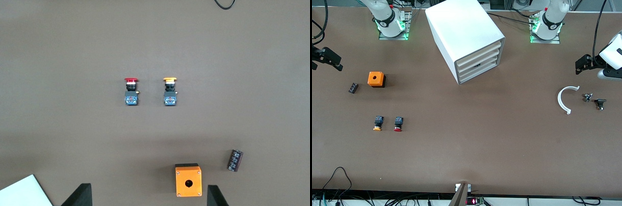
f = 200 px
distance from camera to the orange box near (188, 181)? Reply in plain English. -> From the lens, the orange box near (188, 181) is about 569 millimeters away.
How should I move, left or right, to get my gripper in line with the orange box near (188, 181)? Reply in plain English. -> With the gripper as reference, the orange box near (188, 181) sits to the right.
